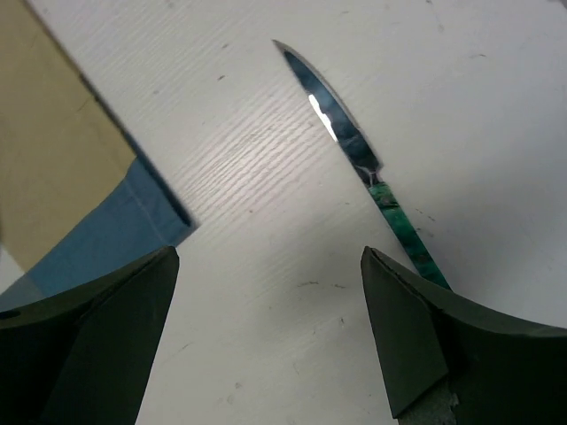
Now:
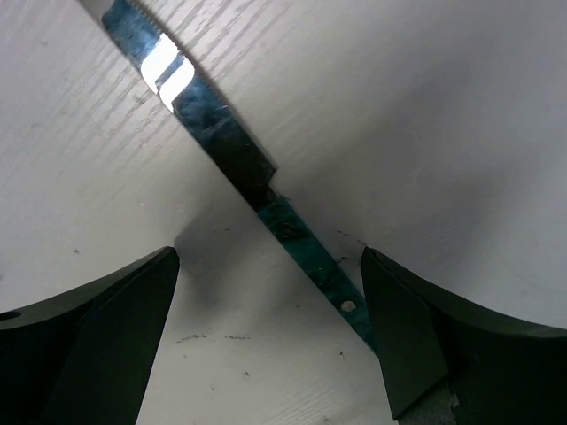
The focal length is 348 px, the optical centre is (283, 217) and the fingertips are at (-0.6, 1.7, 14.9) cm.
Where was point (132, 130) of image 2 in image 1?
[304, 140]
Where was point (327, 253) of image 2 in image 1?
[408, 221]
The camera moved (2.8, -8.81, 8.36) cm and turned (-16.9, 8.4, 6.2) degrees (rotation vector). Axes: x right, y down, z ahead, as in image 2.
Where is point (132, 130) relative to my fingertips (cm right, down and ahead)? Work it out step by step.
In image 1: (304, 140)
Lens distortion: small
Corrected for the turn = (304, 140) rotated by (16.9, -8.4, -6.2) degrees = (236, 21)
Shift in y = 21 - 130 = -109 px
Pixels from centre = 21 - 217 = -196 px
Depth = (focal length × move down - pixels from centre × move ahead) / shift = (348 × (-8.81) - (-196) × 8.36) / (-109) = (-3065.88 - (-1638.56)) / (-109) = -1427.32 / (-109) = 13.1 cm
Right of the camera = (x - centre x) × depth / focal length = (132 - 283) × 13.1 / 348 = -5.7 cm
Down from the camera = (y - centre y) × depth / focal length = (130 - 217) × 13.1 / 348 = -3.3 cm
From the fingertips = (right, down, depth) - fingertips = (-5.7, -3.3, 13.1) - (-0.6, 1.7, 14.9) = (-5.1, -5.0, -1.8) cm
Between the fingers? no
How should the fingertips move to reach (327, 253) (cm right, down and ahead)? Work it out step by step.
In image 1: (408, 221)
Lens distortion: small
Corrected for the turn = (408, 221) rotated by (16.9, -8.4, -6.2) degrees = (351, 107)
Shift in y = 107 - 253 = -146 px
Pixels from centre = 107 - 217 = -110 px
Depth = (focal length × move down - pixels from centre × move ahead) / shift = (348 × (-8.81) - (-110) × 8.36) / (-146) = (-3065.88 - (-919.6)) / (-146) = -2146.28 / (-146) = 14.7 cm
Right of the camera = (x - centre x) × depth / focal length = (327 - 283) × 14.7 / 348 = 1.9 cm
Down from the camera = (y - centre y) × depth / focal length = (253 - 217) × 14.7 / 348 = 1.5 cm
From the fingertips = (right, down, depth) - fingertips = (1.9, 1.5, 14.7) - (-0.6, 1.7, 14.9) = (2.5, -0.2, -0.2) cm
Between the fingers? maybe
